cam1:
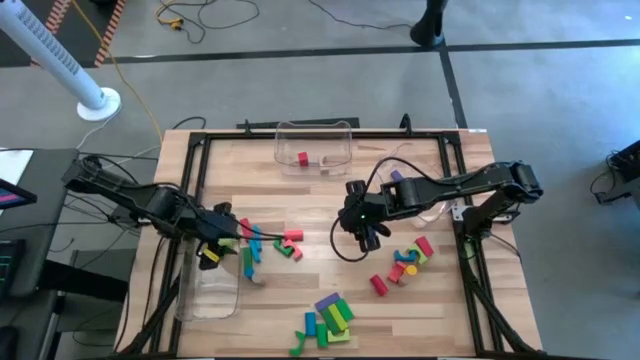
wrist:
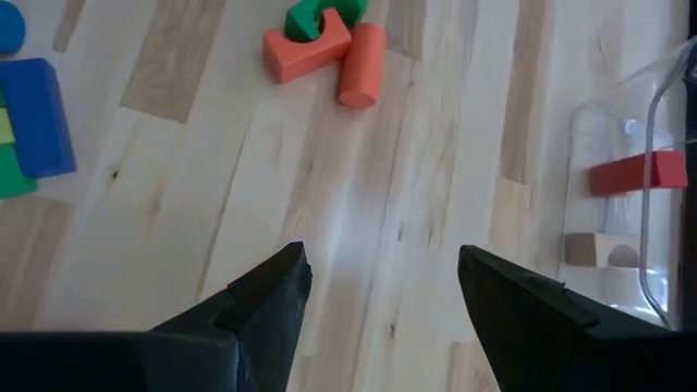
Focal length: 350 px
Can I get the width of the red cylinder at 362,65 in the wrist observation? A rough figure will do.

0.03 metres

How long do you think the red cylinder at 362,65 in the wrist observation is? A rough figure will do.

0.07 metres

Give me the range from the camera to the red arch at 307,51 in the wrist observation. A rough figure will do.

0.26 metres

